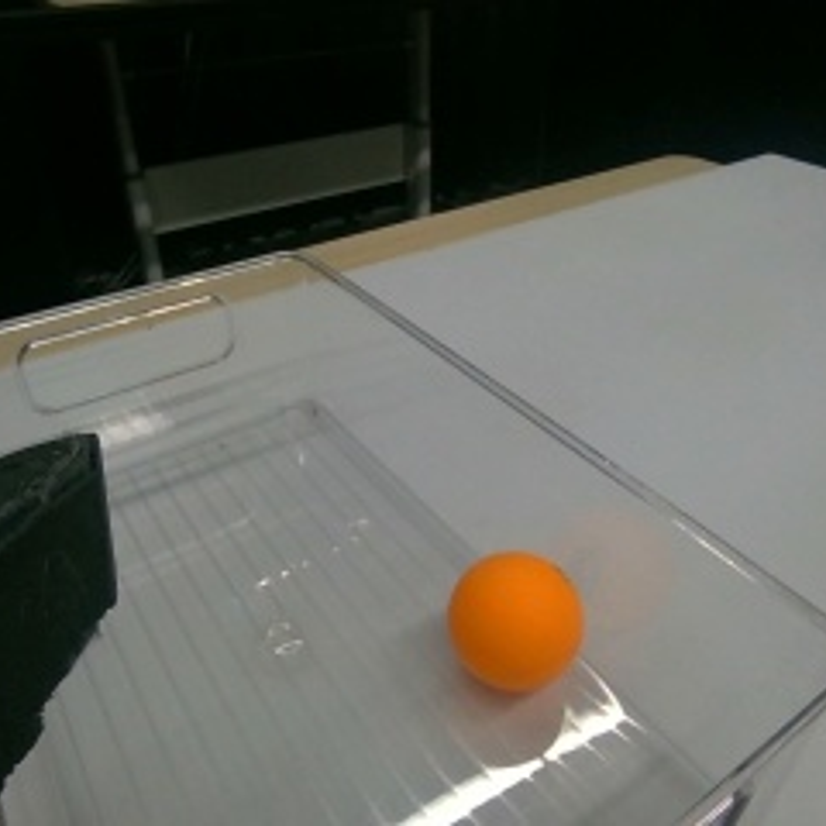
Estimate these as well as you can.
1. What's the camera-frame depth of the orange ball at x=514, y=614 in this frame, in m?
0.212 metres.
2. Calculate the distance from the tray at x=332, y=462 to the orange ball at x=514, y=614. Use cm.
13.9 centimetres.
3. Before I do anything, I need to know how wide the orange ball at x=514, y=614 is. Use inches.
1.5 inches.
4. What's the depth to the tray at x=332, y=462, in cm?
33.0 centimetres.
